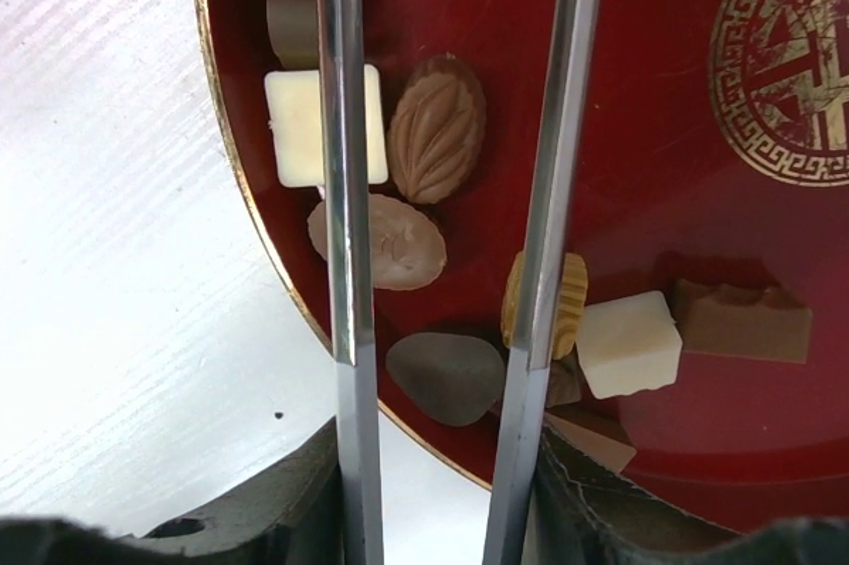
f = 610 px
Does moving the dark red plate at pixel (817, 138) to the image centre require increasing its x-coordinate?

No

Using clock directions with 12 straight ahead, is the dark red plate at pixel (817, 138) nearer 9 o'clock or 3 o'clock for someone behind the camera facing the same way?

3 o'clock

If I push the cream block at pixel (630, 340) from its left side, will it move toward the centre or away from the centre of the photo?

Away from the centre

